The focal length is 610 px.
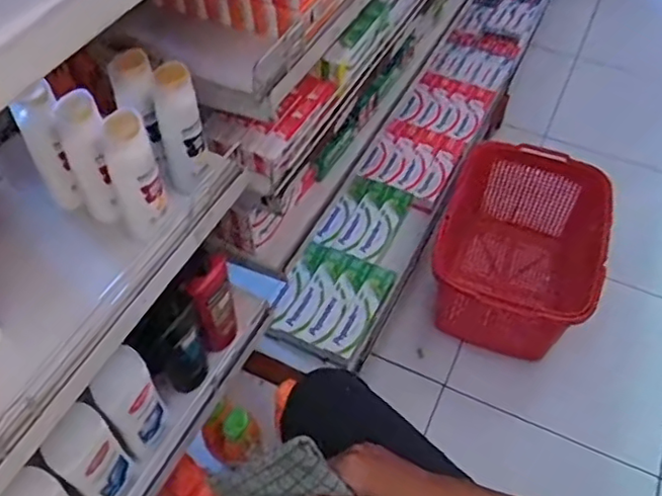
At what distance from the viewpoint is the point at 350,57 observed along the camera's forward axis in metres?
0.825

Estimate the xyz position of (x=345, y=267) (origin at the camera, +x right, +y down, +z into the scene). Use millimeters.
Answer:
(27, 37, 1142)

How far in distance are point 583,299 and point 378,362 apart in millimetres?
473

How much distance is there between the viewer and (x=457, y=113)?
1.417 meters

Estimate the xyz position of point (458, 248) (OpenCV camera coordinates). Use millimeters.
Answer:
(273, 1, 1318)

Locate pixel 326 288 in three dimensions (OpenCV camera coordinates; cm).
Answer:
(-0.8, 7.5, 111.9)

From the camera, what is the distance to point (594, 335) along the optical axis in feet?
4.148

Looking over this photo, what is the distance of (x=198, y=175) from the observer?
1.905 feet

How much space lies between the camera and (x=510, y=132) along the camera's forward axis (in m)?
1.552

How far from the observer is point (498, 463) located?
3.950 feet

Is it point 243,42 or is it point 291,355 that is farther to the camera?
point 291,355

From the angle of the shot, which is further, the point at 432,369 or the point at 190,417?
the point at 432,369

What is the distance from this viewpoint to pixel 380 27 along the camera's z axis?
84.7cm

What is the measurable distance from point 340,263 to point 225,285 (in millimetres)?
459

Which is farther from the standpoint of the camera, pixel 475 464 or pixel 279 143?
pixel 475 464

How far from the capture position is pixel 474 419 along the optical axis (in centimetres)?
120.7

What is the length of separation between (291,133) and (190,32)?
0.163 meters

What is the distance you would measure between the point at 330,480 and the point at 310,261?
0.687 m

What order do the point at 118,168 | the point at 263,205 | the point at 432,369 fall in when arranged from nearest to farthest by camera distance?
1. the point at 118,168
2. the point at 263,205
3. the point at 432,369

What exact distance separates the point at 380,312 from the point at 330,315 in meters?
0.094

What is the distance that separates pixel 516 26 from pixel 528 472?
1096mm

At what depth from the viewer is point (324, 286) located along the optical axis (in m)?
1.120

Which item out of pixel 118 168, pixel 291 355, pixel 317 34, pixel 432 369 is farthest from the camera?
pixel 432 369
